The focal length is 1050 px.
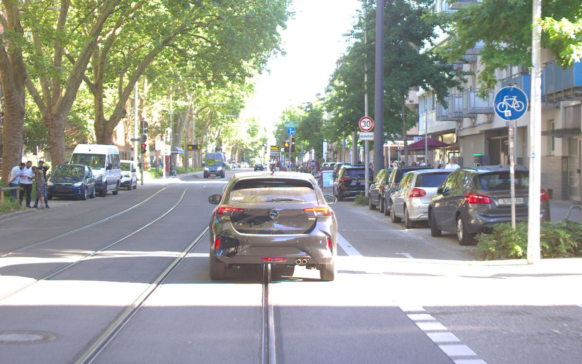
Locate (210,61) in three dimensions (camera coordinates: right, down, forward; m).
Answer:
(-5.84, -8.66, 76.50)

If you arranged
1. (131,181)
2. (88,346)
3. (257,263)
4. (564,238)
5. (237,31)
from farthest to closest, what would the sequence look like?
(237,31), (131,181), (564,238), (257,263), (88,346)

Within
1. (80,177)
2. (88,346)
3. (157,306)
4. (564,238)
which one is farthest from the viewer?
(80,177)

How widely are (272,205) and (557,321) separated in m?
4.16

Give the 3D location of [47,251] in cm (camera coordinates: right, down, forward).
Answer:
(-431, 123, 1863)

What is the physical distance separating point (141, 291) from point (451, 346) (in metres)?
5.00

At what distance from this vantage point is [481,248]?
20071 mm

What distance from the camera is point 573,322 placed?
34.0 ft

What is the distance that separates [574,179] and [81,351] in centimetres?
3155

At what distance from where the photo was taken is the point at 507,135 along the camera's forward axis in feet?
164

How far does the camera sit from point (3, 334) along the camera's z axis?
960 cm

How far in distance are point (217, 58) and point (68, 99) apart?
767 inches

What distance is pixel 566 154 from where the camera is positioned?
38.6m

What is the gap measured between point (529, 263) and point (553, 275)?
5.58 feet

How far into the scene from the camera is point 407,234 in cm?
2449

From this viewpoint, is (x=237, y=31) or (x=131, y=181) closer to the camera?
(x=131, y=181)

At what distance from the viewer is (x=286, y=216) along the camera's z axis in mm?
13201

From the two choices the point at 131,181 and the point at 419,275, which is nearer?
the point at 419,275

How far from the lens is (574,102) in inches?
1491

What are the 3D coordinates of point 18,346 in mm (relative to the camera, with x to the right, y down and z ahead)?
(-2309, 1383, 8927)

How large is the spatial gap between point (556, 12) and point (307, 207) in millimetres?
6754

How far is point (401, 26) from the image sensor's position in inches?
1604
